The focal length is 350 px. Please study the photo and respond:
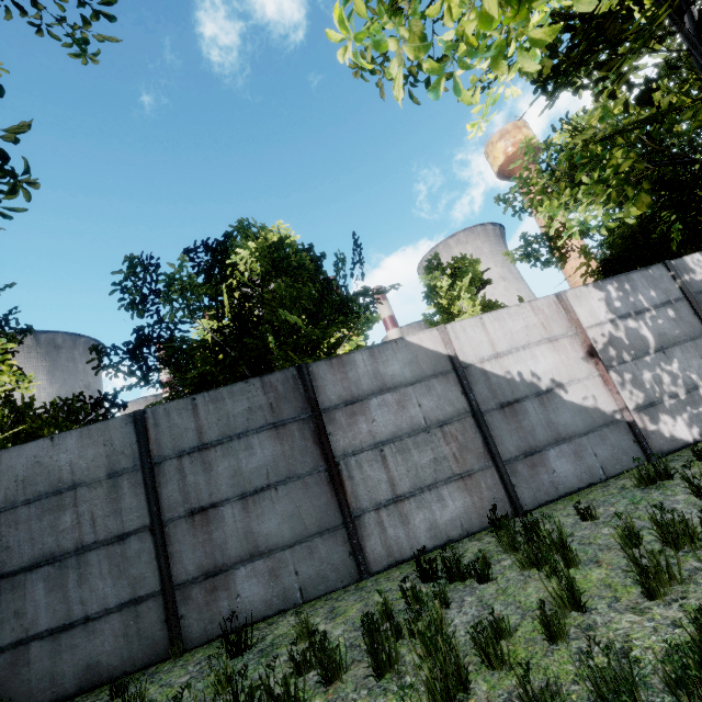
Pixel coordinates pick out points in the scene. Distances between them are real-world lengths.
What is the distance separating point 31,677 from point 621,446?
10209mm

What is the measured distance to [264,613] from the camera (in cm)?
540

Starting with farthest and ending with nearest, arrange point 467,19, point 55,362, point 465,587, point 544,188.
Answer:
point 55,362, point 544,188, point 465,587, point 467,19

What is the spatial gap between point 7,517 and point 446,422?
7.31m

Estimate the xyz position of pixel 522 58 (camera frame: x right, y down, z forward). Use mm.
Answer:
(1032, -1757, 2109)

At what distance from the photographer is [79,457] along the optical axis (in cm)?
574

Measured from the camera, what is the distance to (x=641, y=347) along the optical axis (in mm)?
7438

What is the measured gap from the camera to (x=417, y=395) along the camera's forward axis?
670 centimetres

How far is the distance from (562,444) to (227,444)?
20.2 ft

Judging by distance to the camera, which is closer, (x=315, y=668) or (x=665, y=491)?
(x=315, y=668)

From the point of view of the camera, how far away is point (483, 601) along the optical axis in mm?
3789

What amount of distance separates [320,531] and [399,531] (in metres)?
1.33

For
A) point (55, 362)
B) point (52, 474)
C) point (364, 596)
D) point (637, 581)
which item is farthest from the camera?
point (55, 362)

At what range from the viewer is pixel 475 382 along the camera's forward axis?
6.89 metres

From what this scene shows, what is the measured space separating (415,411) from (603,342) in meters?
4.39

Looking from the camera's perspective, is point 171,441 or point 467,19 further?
point 171,441

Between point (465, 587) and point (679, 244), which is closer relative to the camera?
point (465, 587)

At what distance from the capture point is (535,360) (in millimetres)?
7156

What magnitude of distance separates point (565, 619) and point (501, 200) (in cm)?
718

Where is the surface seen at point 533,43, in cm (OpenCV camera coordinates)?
(106, -179, 204)

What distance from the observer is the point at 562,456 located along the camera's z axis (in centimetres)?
657

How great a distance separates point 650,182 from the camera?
16.2 ft

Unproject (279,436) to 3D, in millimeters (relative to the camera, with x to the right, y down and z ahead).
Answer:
(-1258, 1488, 6145)
